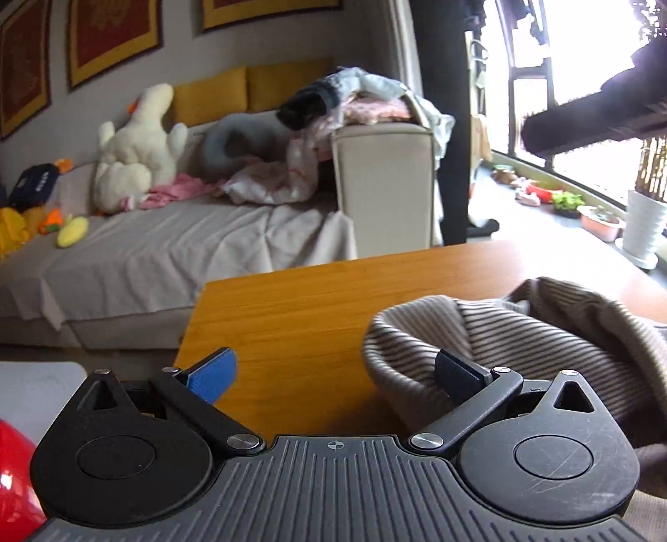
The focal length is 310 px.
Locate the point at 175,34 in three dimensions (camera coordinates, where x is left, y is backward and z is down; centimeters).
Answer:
(79.9, -106.5, -121.5)

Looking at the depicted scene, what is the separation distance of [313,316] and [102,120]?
180.6 centimetres

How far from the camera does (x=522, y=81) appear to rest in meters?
2.27

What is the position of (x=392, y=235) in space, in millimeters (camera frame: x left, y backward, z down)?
(-145, -766, -98)

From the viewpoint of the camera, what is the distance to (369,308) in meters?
0.29

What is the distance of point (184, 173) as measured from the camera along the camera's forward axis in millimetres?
1130

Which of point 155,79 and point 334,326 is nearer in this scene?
point 334,326

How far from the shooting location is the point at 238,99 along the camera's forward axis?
120.2cm

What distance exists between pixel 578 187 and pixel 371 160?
224.1 centimetres

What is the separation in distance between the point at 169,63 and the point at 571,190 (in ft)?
9.53

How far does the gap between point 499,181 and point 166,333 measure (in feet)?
9.79

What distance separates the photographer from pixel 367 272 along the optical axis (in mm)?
352

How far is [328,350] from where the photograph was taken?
0.821 ft

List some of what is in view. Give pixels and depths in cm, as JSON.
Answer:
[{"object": "wooden table", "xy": [299, 304], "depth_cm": 30.9}, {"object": "brown-and-cream striped garment", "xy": [520, 333], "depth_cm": 15.6}]

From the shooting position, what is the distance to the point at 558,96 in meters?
1.85

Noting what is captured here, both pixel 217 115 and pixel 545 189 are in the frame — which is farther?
pixel 545 189

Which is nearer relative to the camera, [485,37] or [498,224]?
[498,224]

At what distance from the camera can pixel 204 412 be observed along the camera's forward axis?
0.07 meters
